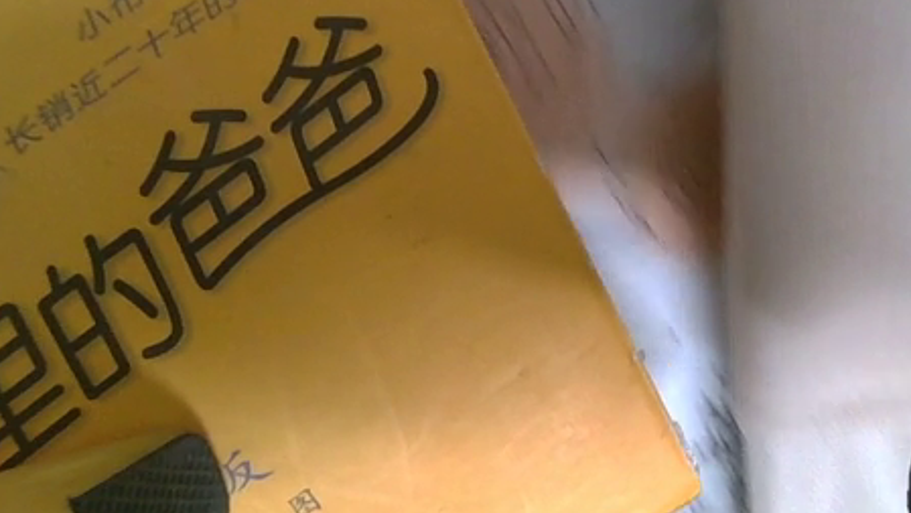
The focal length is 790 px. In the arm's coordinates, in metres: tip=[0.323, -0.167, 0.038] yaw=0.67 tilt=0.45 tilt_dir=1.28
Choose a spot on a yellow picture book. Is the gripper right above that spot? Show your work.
Yellow picture book: at (220, 187)
Going straight down, the gripper lands at: (545, 443)
Offset right in the image: about -0.035 m
Offset up in the image: about 0.034 m
Image right, in the arm's axes = (cos(yaw), sin(yaw)) = (cos(0.67), sin(0.67)) = (0.784, 0.621)
Image up, in the arm's axes = (-sin(yaw), cos(yaw)) = (-0.621, 0.784)
Move = offset right * image right + offset up * image up = -0.035 * (0.784, 0.621) + 0.034 * (-0.621, 0.784) = (-0.049, 0.005) m
Target = tip + move = (0.323, -0.167) + (-0.049, 0.005) = (0.274, -0.162) m
Distance to move = sqrt((-0.049)^2 + 0.005^2) = 0.049 m
Lined up (within 0.02 m)? 0.049 >= 0.02, so no
